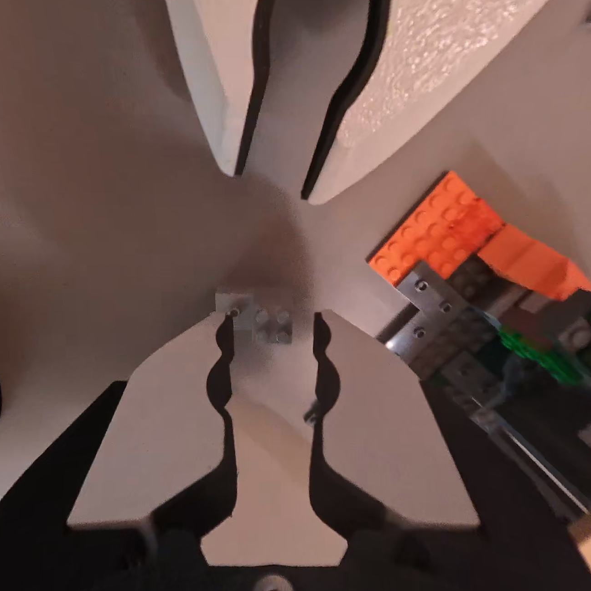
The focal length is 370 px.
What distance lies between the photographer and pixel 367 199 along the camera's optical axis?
16.3 centimetres

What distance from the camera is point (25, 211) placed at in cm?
15.1

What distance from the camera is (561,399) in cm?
17.1

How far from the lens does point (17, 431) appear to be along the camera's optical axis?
0.577ft

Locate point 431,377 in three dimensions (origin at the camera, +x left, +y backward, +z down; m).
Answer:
(-0.067, -0.183, 0.043)

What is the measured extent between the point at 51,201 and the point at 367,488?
161 mm

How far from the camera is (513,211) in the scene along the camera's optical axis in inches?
6.68

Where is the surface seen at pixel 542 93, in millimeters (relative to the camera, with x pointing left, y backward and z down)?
(-93, -159, -74)

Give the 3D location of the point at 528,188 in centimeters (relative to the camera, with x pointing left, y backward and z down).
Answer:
(-9.6, -16.8, -4.2)

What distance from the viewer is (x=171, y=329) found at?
0.557ft

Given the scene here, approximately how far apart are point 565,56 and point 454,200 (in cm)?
6.0

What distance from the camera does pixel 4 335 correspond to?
163 millimetres

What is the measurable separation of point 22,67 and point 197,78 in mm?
105

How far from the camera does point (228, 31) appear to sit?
2.83 inches

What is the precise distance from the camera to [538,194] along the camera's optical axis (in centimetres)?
16.9
